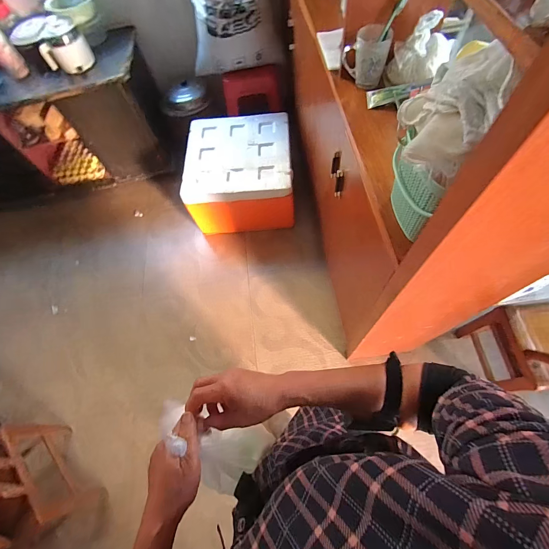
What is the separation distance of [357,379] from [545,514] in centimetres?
23.0

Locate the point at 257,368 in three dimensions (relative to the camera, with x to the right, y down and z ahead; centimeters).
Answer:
(-8.0, 43.8, 136.7)

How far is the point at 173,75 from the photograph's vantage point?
1.691 m

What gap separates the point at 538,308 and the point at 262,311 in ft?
3.685

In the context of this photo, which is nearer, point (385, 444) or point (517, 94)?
point (517, 94)

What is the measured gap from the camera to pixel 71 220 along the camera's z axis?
5.942ft

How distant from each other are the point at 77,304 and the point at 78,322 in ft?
0.358

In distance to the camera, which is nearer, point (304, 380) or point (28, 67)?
point (304, 380)

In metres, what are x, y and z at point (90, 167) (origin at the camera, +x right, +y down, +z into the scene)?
(-1.113, -0.648, 1.778)

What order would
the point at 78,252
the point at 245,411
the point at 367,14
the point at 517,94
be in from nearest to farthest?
the point at 517,94
the point at 245,411
the point at 367,14
the point at 78,252

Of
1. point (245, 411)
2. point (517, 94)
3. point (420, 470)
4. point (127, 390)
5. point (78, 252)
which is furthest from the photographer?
point (78, 252)

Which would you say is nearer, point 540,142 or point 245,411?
point 540,142

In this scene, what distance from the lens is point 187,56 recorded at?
165.2cm

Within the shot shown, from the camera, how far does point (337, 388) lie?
37.6 cm

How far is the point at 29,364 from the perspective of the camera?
4.731ft

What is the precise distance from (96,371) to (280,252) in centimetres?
106.9

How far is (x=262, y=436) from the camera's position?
0.555 m

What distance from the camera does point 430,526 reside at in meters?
0.180

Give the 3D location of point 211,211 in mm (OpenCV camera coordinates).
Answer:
(-352, -355, 1650)

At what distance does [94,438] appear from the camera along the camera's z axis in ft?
4.180

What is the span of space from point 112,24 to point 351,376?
1899mm

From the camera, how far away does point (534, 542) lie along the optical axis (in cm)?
14.4

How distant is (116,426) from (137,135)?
1.446 m
